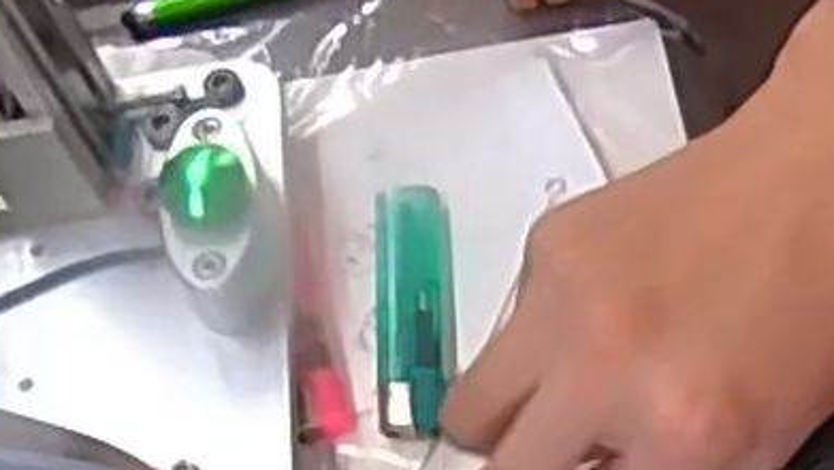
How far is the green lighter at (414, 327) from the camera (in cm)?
41.5
